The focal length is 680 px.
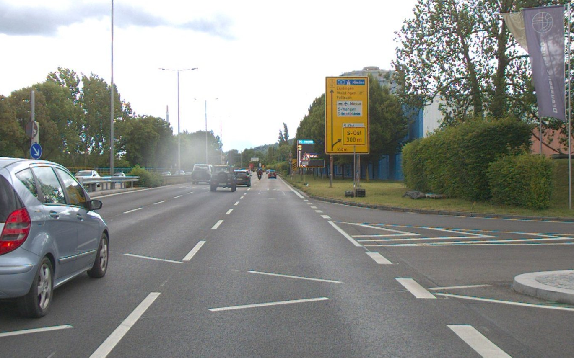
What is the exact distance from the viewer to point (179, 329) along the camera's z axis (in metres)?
6.66

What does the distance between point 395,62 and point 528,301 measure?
34.6 meters

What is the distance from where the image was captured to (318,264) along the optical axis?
11255mm

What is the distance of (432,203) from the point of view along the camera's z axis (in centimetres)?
2729

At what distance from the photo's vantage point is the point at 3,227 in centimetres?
596

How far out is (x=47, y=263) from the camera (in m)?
6.77

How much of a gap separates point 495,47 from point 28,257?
36154 millimetres

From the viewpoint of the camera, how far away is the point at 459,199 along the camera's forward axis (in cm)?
2940

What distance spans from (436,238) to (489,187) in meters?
13.1

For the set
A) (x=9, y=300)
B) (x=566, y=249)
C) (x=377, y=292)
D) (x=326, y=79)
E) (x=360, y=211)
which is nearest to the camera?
(x=9, y=300)

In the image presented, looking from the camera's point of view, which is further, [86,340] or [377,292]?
[377,292]

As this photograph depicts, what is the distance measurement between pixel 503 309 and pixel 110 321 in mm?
4433

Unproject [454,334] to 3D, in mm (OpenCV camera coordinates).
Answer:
(1636, 1453, 6655)

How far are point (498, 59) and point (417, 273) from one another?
115ft

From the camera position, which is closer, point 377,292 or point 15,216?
point 15,216

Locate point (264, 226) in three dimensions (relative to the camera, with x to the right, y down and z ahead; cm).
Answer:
(-62, 123, 1846)

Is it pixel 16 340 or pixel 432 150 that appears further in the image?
pixel 432 150

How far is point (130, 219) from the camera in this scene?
19.8m

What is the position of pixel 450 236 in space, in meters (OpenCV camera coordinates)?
(3.87, 1.31, 16.11)

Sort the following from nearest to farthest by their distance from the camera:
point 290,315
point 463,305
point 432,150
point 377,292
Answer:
point 290,315 < point 463,305 < point 377,292 < point 432,150

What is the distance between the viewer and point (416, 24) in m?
41.4

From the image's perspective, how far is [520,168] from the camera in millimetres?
24512

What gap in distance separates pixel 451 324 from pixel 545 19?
1995cm
